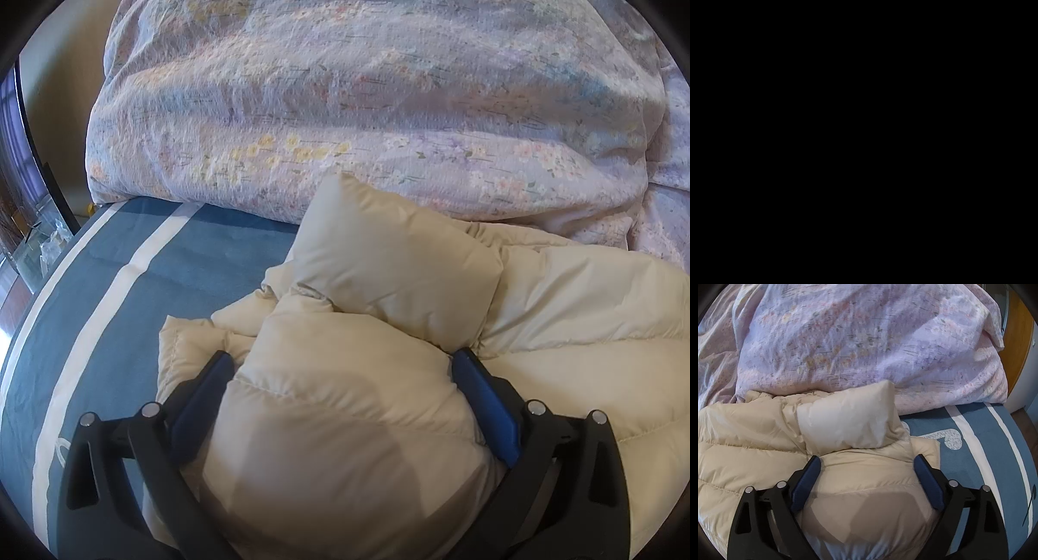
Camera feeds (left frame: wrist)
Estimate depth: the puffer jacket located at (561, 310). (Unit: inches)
Estimated at 3.6in.
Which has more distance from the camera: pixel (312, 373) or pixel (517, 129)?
That would be pixel (517, 129).
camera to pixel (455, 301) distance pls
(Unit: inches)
3.8in.
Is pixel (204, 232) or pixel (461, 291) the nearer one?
I'd say pixel (461, 291).
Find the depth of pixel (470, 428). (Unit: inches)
It's about 3.0in away.
